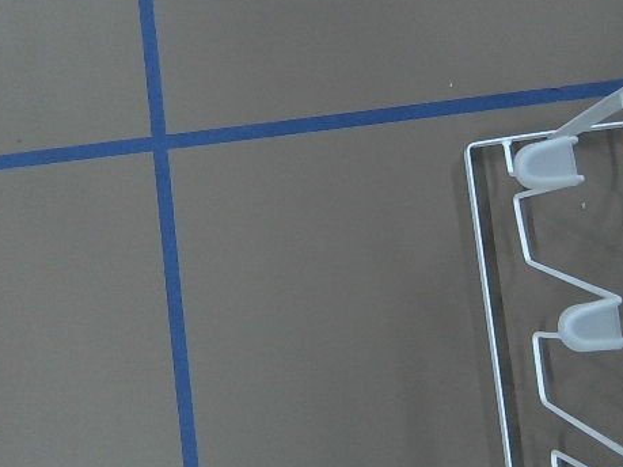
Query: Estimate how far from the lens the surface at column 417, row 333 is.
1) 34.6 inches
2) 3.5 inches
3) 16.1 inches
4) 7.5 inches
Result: 3
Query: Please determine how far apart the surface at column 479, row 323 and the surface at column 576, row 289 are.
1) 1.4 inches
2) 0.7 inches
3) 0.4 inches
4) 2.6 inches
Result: 4
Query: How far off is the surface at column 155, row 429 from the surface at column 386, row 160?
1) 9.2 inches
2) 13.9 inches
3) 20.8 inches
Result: 1
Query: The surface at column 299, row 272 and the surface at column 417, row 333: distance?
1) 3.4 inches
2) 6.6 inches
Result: 1
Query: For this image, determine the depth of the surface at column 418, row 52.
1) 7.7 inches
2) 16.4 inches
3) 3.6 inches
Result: 2
